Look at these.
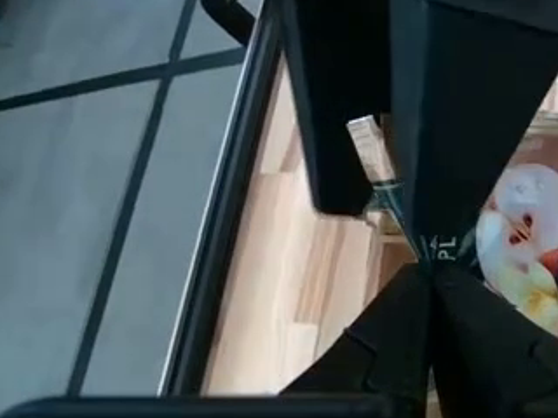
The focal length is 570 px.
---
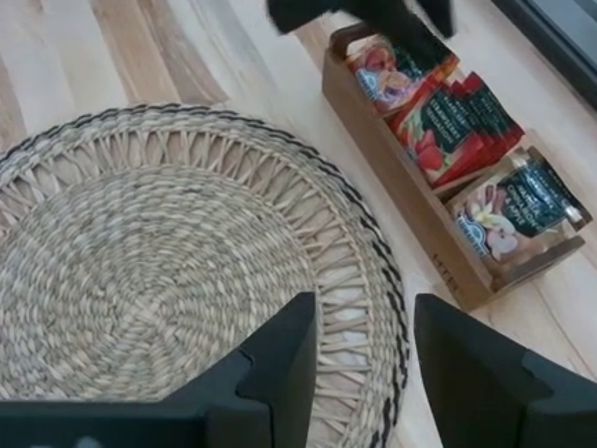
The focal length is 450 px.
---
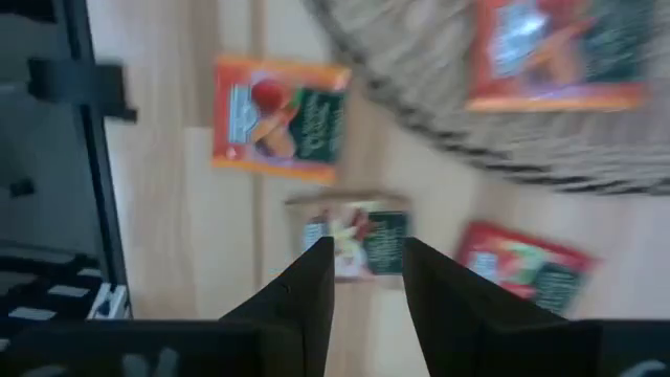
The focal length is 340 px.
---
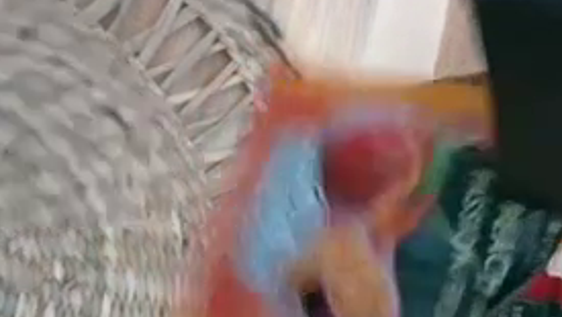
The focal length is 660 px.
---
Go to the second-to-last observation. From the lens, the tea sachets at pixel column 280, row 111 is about 19 cm away.
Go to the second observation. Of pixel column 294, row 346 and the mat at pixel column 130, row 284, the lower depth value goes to pixel column 294, row 346.
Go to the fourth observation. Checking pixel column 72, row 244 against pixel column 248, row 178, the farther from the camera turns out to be pixel column 72, row 244.
